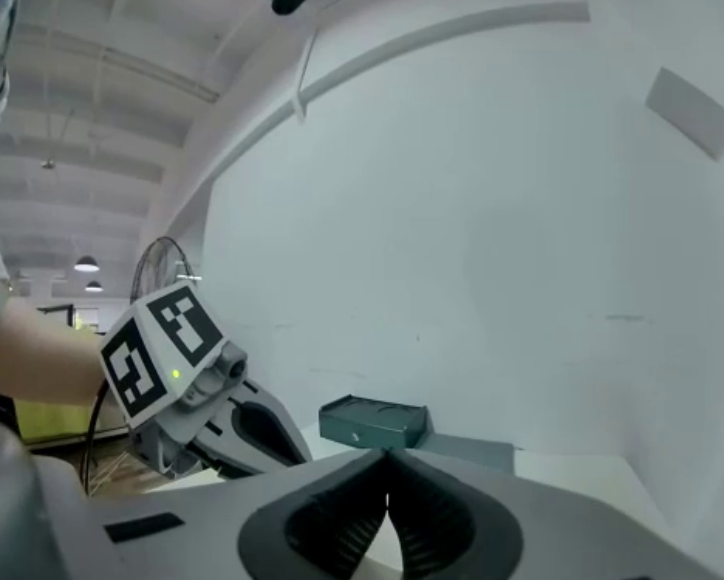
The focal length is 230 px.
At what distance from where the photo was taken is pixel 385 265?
0.681 m

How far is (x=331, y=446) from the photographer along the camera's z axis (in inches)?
20.31

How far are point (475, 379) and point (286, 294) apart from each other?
0.749 m

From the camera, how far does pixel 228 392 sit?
183 mm

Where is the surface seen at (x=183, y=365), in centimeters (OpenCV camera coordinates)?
(-12.0, 4.6, 13.2)

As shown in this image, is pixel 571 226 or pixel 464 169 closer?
pixel 571 226

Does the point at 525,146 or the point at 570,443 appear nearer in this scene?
the point at 570,443

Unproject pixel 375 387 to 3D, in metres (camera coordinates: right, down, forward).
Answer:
(0.036, 0.289, 0.652)

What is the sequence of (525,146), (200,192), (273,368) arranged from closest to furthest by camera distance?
(525,146) → (273,368) → (200,192)

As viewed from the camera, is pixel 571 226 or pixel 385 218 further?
pixel 385 218

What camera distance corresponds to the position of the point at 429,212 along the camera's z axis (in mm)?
625

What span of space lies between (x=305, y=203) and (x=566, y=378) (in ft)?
3.365

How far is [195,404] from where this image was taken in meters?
0.143

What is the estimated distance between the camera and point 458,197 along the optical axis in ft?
1.912

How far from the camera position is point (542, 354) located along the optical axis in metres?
0.419

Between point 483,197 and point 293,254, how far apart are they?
705 millimetres

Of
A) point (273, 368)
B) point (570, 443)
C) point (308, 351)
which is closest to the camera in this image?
point (570, 443)

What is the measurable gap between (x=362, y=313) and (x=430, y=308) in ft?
0.708

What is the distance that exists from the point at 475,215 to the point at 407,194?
214mm

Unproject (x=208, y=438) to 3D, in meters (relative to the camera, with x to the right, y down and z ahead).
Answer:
(-0.118, 0.105, 0.137)

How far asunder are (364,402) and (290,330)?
1.422 ft

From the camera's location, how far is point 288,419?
208 mm

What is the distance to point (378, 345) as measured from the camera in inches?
26.11
